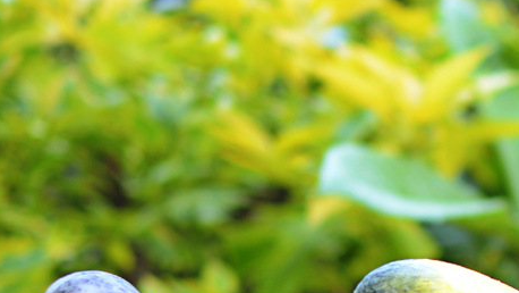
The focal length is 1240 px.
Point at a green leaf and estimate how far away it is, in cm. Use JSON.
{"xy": [400, 186], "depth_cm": 58.8}
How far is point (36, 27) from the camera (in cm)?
62.6
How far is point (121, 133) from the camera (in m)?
0.636
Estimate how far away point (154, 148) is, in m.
0.635
